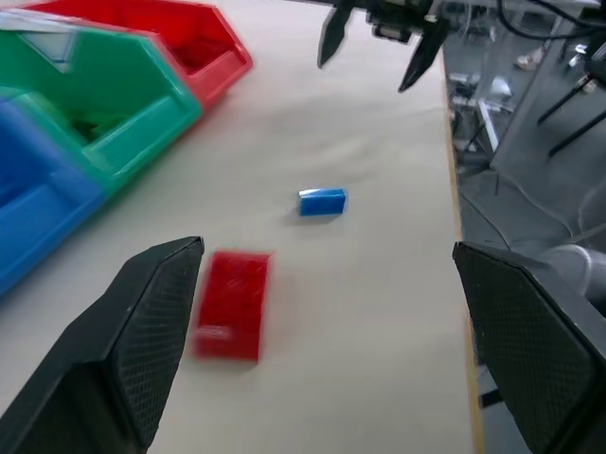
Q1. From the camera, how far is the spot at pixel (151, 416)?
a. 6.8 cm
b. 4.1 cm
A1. a

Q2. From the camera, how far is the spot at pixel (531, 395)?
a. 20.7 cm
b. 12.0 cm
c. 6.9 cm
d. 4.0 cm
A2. c

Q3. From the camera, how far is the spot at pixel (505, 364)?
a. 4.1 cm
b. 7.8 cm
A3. b

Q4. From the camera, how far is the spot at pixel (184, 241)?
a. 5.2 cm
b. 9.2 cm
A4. b

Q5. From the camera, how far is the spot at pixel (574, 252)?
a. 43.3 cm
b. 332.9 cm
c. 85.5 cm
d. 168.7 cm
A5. a

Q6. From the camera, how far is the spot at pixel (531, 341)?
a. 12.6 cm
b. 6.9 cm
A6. b

